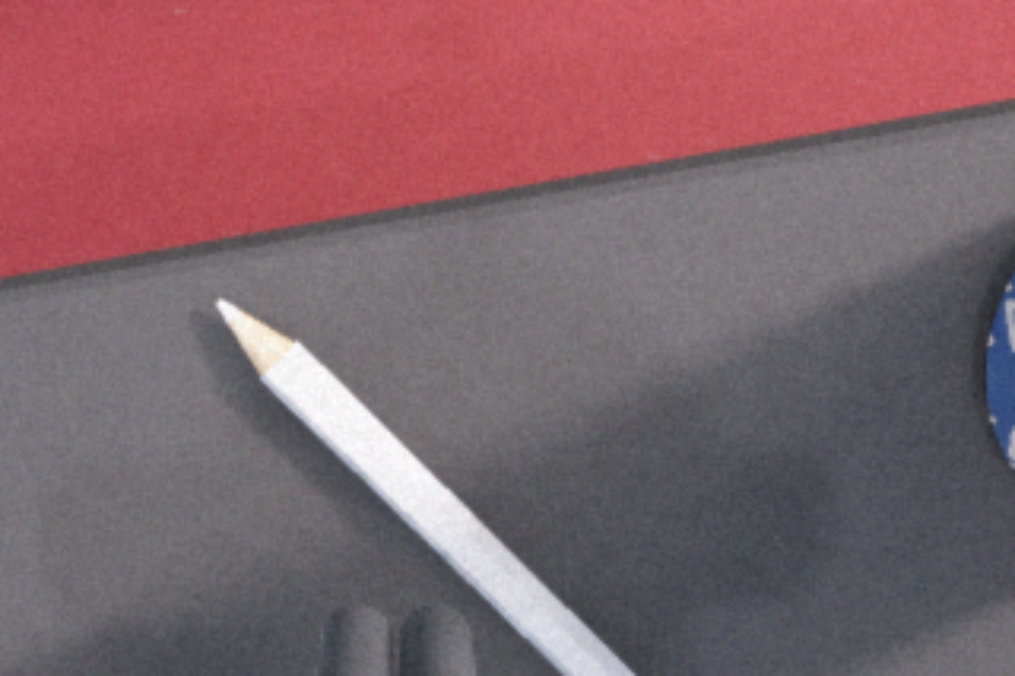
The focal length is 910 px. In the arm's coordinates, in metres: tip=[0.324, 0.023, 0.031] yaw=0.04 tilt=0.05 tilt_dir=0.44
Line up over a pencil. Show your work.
Pencil: at (471, 550)
Spot straight below the gripper: (387, 564)
Gap right in the picture ≈ 0.013 m
Gap up in the picture ≈ 0.006 m
Picture right, in the arm's axes = (cos(yaw), sin(yaw)) = (cos(0.04), sin(0.04)) = (0.999, 0.040)
Picture up, in the arm's axes = (-sin(yaw), cos(yaw)) = (-0.040, 0.999)
Move = gap right × picture right + gap up × picture up = 0.013 × (0.999, 0.040) + 0.006 × (-0.040, 0.999) = (0.013, 0.007) m
Target = tip + move = (0.324, 0.023) + (0.013, 0.007) = (0.337, 0.030) m
Distance to move = √(0.013² + 0.007²) = 0.015 m
Lined up before moving (within 0.02 m)? 0.015 < 0.02, so yes
